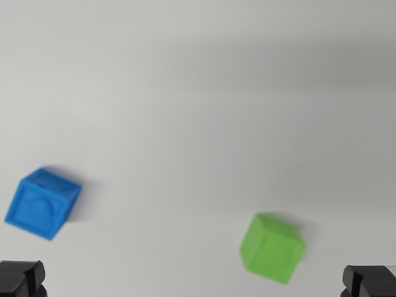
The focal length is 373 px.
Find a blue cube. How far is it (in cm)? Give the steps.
Pixel: (41, 203)
Opposite edges: (31, 232), (55, 174)
Size in pixels = sqrt((55 - 31)^2 + (232 - 174)^2) = 63 px
True size: about 7.2 cm
Distance from the camera = focal length * true size / size in pixels = 373 * 7.2 / 63 = 42.6 cm
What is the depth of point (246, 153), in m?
0.451
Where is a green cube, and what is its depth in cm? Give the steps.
Pixel: (272, 248)
Opposite edges: (245, 235), (300, 258)
Size in pixels = sqrt((300 - 245)^2 + (258 - 235)^2) = 60 px
True size: about 7.3 cm
Distance from the camera = focal length * true size / size in pixels = 373 * 7.3 / 60 = 45.4 cm
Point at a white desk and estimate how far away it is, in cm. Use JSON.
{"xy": [203, 93], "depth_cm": 43.0}
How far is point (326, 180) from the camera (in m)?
0.464
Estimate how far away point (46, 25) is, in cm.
40.3
